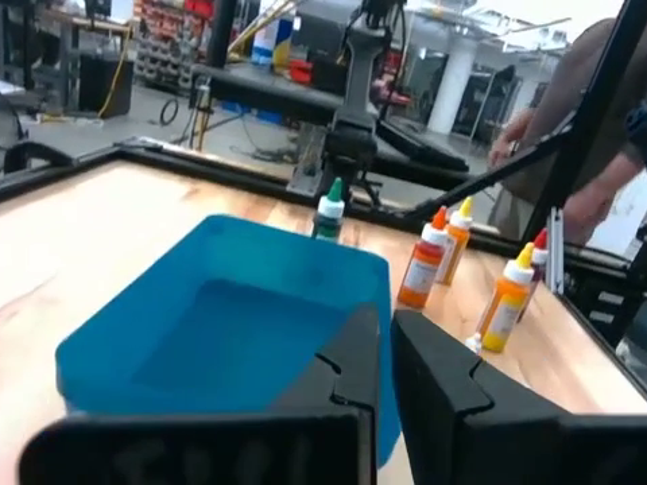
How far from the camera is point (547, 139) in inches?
29.74

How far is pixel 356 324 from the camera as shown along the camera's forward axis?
8.8 cm

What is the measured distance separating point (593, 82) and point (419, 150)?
553 millimetres

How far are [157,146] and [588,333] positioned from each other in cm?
78.9

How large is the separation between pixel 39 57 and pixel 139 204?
4.402 m

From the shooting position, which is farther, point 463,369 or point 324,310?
point 324,310

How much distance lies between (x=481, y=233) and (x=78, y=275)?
2.299 ft

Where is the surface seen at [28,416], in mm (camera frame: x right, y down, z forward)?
(-182, 108, 278)

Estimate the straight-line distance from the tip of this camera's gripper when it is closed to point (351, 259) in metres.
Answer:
0.368

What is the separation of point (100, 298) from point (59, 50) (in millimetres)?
4590

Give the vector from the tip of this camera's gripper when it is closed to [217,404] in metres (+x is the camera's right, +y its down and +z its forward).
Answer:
(-0.076, 0.071, 0.139)

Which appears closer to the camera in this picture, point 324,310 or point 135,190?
point 324,310

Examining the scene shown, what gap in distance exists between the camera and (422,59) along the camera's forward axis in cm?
407.9

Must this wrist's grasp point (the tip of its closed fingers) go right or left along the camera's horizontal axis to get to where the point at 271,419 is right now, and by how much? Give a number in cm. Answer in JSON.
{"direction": "left", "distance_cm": 2.1}

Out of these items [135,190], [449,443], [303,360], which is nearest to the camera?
[449,443]

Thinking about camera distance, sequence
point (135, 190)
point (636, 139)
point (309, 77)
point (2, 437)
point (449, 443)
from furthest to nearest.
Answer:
1. point (309, 77)
2. point (636, 139)
3. point (135, 190)
4. point (2, 437)
5. point (449, 443)

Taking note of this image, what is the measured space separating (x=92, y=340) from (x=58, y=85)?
465.3 centimetres

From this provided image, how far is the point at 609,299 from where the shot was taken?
851 millimetres

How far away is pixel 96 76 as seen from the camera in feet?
13.481

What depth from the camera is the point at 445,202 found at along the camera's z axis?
81.9cm

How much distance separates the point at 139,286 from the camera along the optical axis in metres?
0.320

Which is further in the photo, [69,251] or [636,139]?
[636,139]

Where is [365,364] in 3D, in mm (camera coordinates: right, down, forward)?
(7, 20, 71)

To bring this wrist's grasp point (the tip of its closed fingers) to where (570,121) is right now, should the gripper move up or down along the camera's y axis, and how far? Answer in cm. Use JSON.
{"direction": "up", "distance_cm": 23.2}

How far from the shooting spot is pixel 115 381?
23.9 cm

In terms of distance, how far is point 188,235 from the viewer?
1.338ft

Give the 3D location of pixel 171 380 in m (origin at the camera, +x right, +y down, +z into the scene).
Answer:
(-0.112, 0.103, 0.329)
